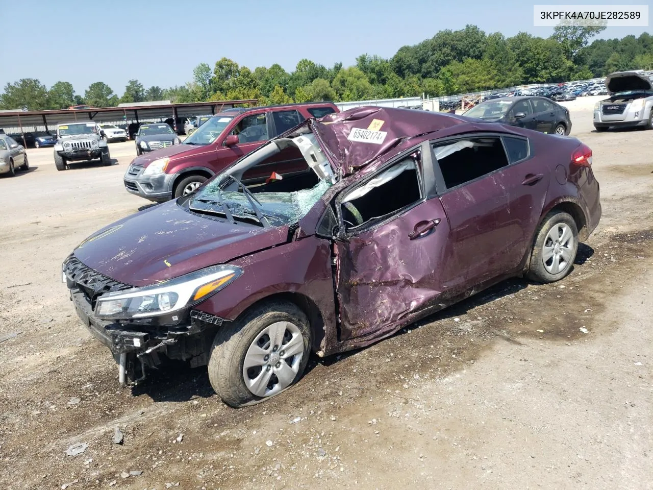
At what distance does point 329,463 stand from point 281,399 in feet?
2.39

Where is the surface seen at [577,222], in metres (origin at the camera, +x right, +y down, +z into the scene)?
(2.52, -0.23, 5.14)

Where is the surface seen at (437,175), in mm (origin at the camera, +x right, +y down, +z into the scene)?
(890, -552, 4094)

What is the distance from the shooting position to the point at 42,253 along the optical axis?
7441 millimetres

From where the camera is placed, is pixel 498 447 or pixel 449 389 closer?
pixel 498 447

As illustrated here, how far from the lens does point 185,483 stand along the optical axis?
107 inches

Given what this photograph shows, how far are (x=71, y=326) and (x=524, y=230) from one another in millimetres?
4311

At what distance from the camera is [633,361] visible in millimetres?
3695

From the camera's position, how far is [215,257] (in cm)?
320

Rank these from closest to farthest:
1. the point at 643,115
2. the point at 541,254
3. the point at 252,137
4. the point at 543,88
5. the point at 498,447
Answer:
the point at 498,447, the point at 541,254, the point at 252,137, the point at 643,115, the point at 543,88

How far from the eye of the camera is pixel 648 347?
3.87m

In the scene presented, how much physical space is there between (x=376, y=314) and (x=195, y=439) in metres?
1.54

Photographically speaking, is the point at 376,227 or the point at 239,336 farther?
the point at 376,227

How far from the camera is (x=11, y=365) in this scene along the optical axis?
13.8 feet

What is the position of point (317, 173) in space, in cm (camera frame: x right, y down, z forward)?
(-8, -59, 423)

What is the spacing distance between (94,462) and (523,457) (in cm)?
242

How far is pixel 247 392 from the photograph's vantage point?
130 inches

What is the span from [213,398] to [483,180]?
2.77m

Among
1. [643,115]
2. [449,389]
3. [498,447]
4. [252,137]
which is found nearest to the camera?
[498,447]

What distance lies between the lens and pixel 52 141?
37562mm

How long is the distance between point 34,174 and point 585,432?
19961mm

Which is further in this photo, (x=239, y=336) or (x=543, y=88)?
(x=543, y=88)

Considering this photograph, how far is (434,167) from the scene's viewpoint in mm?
4113
